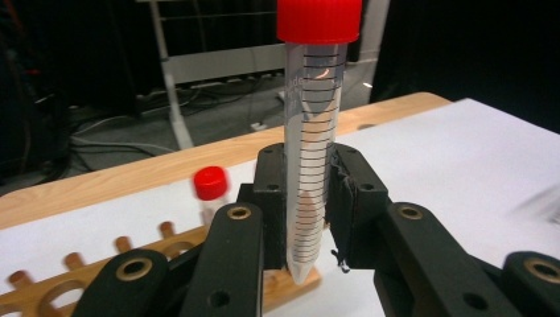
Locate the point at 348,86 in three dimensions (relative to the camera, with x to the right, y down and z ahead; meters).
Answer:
(0.528, -0.564, 2.231)

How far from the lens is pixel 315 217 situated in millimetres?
94

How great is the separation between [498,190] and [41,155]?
1509 millimetres

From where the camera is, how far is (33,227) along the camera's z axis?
0.969ft

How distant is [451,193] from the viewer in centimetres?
35.4

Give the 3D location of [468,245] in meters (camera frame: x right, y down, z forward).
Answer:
(0.192, 0.088, 0.290)

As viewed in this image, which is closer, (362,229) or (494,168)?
(362,229)

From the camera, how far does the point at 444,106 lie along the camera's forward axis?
558mm

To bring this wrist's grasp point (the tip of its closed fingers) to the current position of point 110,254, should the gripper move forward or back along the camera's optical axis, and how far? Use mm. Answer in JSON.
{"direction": "forward", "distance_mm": 159}

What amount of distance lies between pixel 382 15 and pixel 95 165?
2.510m

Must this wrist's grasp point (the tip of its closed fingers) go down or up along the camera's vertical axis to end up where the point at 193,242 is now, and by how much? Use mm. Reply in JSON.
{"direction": "down", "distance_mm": 46}

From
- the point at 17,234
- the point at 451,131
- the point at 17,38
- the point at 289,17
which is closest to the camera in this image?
the point at 289,17

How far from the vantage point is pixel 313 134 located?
0.076 metres

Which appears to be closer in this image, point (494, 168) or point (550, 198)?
point (550, 198)

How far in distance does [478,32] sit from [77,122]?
206.5 centimetres

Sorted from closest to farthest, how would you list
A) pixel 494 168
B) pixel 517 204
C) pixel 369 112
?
pixel 517 204 → pixel 494 168 → pixel 369 112

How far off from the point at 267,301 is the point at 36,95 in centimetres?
168.3

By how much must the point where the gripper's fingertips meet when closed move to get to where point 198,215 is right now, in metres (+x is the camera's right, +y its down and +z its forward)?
(-0.099, 0.055, 0.202)

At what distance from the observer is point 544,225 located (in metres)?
0.314

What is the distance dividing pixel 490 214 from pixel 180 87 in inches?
81.22

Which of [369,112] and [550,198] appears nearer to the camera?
[550,198]

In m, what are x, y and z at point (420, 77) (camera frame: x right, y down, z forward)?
(0.706, -0.411, 1.433)

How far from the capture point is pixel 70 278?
0.162 metres

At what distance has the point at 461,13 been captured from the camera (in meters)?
1.104

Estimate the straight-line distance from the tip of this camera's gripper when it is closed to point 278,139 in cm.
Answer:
37.1

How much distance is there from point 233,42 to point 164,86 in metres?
0.575

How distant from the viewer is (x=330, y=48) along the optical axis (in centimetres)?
6.5
